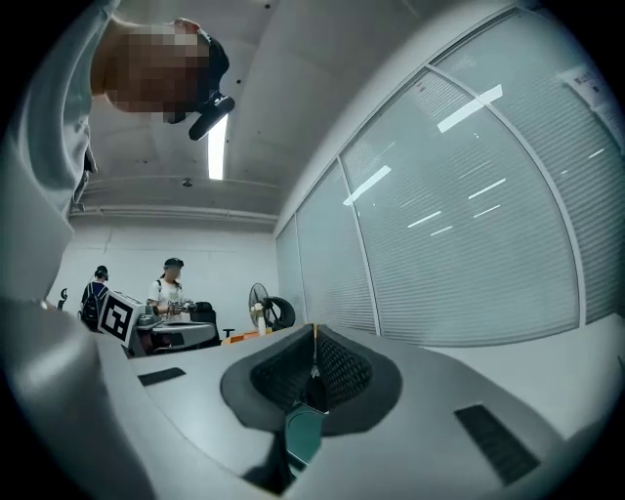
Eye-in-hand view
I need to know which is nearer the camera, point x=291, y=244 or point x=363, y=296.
Point x=363, y=296 is closest.
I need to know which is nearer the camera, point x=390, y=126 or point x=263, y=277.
Point x=390, y=126 is closest.
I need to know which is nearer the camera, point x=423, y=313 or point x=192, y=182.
Point x=423, y=313 is closest.
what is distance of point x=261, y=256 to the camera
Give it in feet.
10.9 feet, roughly.
